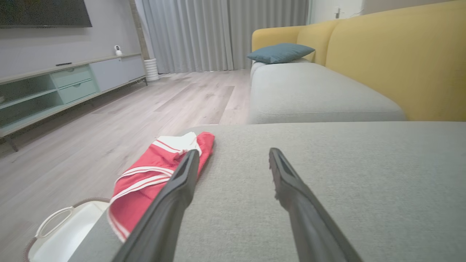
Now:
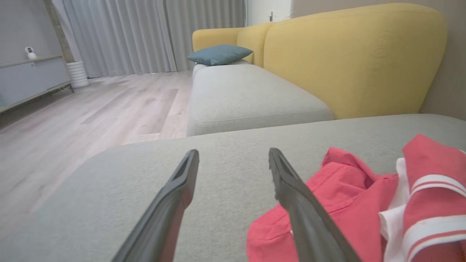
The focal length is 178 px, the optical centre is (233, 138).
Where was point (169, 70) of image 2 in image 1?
[226, 69]
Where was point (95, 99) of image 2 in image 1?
[164, 92]
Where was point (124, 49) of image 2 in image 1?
[189, 49]
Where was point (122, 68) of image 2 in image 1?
[186, 65]
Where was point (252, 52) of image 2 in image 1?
[313, 50]
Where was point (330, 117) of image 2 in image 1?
[401, 119]
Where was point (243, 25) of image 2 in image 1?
[304, 24]
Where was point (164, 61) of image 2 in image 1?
[223, 60]
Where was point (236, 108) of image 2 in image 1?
[299, 103]
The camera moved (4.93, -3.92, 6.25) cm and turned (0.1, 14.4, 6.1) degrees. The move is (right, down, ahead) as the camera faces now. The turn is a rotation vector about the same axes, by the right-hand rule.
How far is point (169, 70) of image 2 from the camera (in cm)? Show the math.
In image 1: (226, 69)
Lens distortion: small
Without the rotation = (226, 69) rotated by (-0.1, -14.4, -6.1) degrees = (172, 70)
Disparity in x = 172 - 169 = 3 px, too small to triangulate
Estimated depth ≈ 350.2 cm
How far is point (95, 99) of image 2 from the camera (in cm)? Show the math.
In image 1: (164, 92)
Lens distortion: small
Without the rotation = (164, 92) rotated by (-0.1, -14.4, -6.1) degrees = (100, 97)
Disparity in x = 100 - 95 = 5 px, too small to triangulate
Estimated depth ≈ 205.3 cm
